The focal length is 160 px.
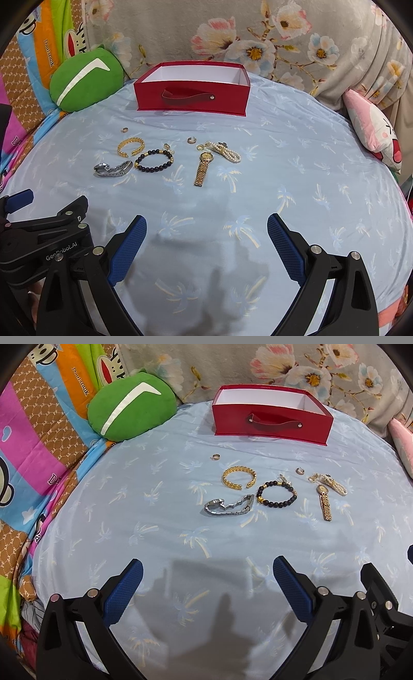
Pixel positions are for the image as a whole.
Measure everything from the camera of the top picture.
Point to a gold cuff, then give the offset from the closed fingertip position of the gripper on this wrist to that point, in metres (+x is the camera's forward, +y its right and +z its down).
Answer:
[130,147], offset (0.178, -0.163, -0.092)

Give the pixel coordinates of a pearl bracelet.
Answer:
(227, 152)

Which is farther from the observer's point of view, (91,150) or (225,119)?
(225,119)

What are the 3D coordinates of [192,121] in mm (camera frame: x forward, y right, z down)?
(386, -39, -131)

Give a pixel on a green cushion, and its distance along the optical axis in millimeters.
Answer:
(86, 81), 429 millimeters

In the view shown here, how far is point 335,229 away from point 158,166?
334 mm

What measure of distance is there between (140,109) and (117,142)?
178mm

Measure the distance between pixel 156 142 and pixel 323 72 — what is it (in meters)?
0.77

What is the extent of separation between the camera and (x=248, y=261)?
17.2 cm

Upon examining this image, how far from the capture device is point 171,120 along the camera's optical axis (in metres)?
0.39

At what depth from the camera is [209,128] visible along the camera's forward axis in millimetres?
366

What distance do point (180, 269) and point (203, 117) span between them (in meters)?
0.36

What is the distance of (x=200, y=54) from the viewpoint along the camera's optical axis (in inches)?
20.90

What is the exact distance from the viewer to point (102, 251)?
6.3 cm

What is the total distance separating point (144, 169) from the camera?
0.26 metres

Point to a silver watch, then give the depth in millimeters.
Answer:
(112, 169), 254 millimeters

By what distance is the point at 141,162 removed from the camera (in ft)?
0.91

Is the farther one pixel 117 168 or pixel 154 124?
pixel 154 124

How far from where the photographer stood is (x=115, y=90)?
55.0 cm

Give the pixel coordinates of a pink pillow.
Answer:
(374, 129)

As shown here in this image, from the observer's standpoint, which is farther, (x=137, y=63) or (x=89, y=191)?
(x=137, y=63)

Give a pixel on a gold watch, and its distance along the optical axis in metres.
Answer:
(203, 168), 0.272 metres

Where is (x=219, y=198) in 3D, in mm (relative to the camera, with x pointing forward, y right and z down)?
(235, 17, 36)
